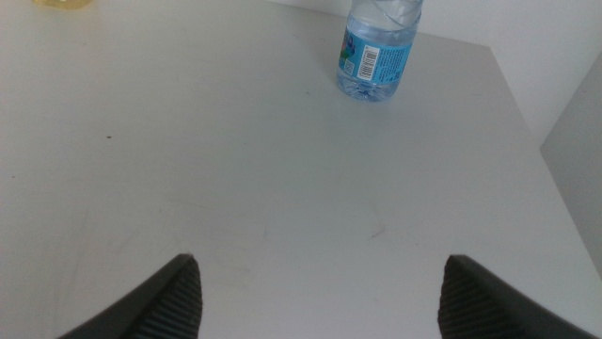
Would a move to the left bring the gripper in line with the bottle at (383, 20)? Yes or no?
Answer: No.
In the wrist-mounted camera's picture, how far above or below the tool's aim does the bottle at (383, 20) appear? Give it in mm.
Answer: 63 millimetres up.
What advance is still needed to bring the fingertips level with the bottle at (383, 20)? Give it in mm.
Answer: 298 millimetres.
